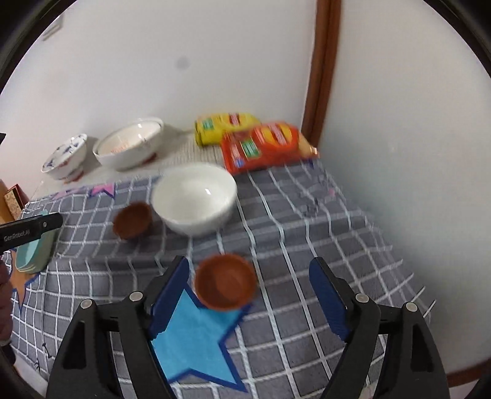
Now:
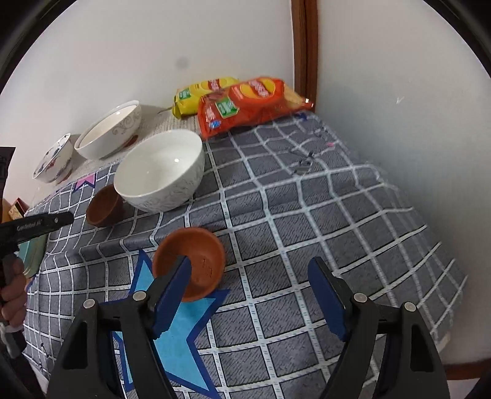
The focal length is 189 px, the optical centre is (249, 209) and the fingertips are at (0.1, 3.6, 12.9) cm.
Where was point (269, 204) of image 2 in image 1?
[285, 239]
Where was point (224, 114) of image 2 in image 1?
[248, 156]
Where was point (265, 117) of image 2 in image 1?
[280, 161]
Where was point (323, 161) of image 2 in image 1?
[326, 207]
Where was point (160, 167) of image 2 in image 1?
[196, 197]
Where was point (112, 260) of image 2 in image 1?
[142, 273]
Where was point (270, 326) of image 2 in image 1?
[285, 330]
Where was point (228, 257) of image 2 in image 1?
[252, 278]
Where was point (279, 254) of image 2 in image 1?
[291, 277]
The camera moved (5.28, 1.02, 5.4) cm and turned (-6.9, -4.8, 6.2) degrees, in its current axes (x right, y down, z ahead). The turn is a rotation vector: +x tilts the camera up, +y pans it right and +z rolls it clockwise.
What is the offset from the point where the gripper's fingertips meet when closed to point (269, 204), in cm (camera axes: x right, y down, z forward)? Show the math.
Same point in image 1: (285, 239)
Lens distortion: small
Without the rotation = (285, 239) rotated by (6.9, 4.8, -6.2) degrees = (303, 211)
Shift in x = 303 - 269 = 34 px
Pixels from centre = 303 - 249 = 54 px
Depth = (focal length · move right - pixels from centre · move ahead) / shift = (189 · 5.28 - 54 · 5.4) / 34 = (997.92 - 291.6) / 34 = 706.32 / 34 = 20.8 cm
Right of the camera = (x - centre x) · depth / focal length = (269 - 249) · 20.8 / 189 = 2.2 cm
Down from the camera = (y - centre y) · depth / focal length = (204 - 209) · 20.8 / 189 = -0.6 cm
From the fingertips = (right, down, depth) - fingertips = (2.2, -0.6, 20.8) - (0.1, 3.6, 12.9) = (2.1, -4.2, 7.9) cm
Between the fingers? no
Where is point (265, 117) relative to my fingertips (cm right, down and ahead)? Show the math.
Same point in image 1: (280, 161)
Lens distortion: small
Without the rotation = (280, 161) rotated by (6.9, 4.8, -6.2) degrees = (291, 131)
Shift in x = 291 - 265 = 26 px
Pixels from centre = 291 - 249 = 42 px
Depth = (focal length · move right - pixels from centre · move ahead) / shift = (189 · 5.28 - 42 · 5.4) / 26 = (997.92 - 226.8) / 26 = 771.12 / 26 = 29.7 cm
Right of the camera ≈ 2.7 cm
Down from the camera ≈ -15.8 cm
From the fingertips = (right, down, depth) - fingertips = (2.7, -15.8, 29.7) - (0.1, 3.6, 12.9) = (2.6, -19.4, 16.8) cm
Between the fingers? no
